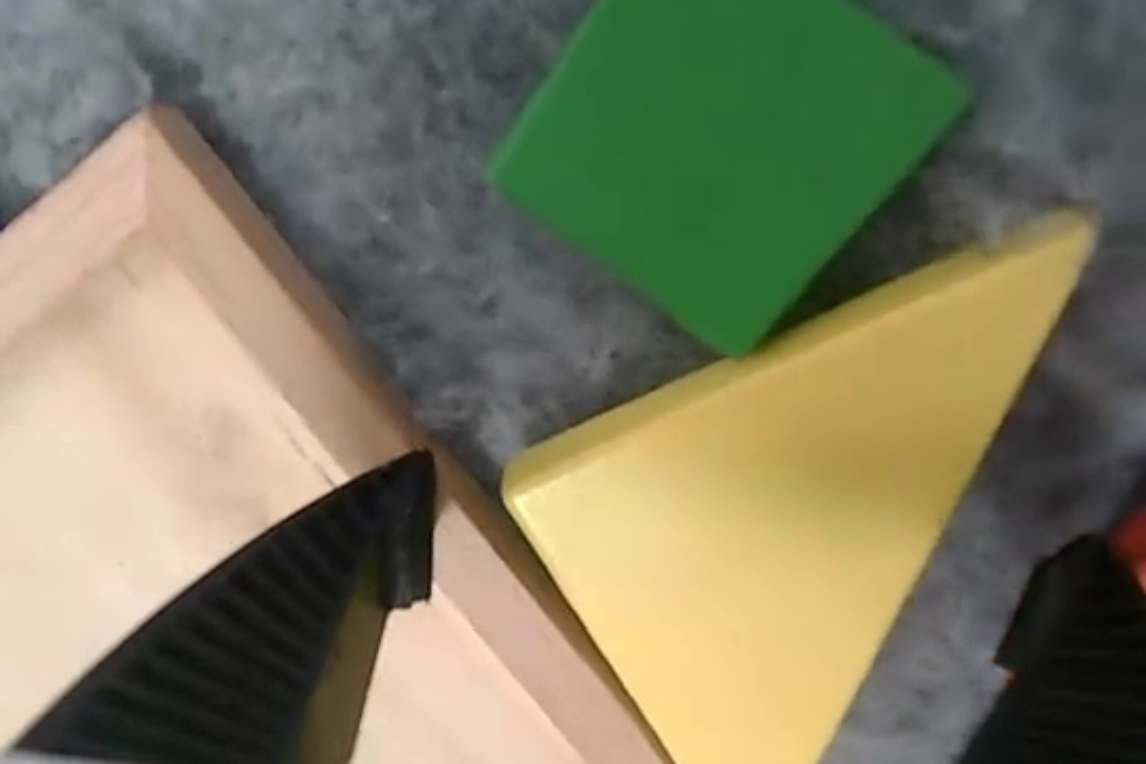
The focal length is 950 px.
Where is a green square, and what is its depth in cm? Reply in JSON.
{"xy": [730, 113], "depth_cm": 10.1}
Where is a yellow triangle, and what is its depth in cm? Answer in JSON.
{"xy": [734, 525], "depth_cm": 12.2}
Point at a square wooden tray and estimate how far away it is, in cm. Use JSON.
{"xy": [134, 386], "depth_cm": 13.2}
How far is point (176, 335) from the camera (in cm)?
12.8
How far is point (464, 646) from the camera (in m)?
0.138
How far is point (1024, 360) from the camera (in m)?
0.109
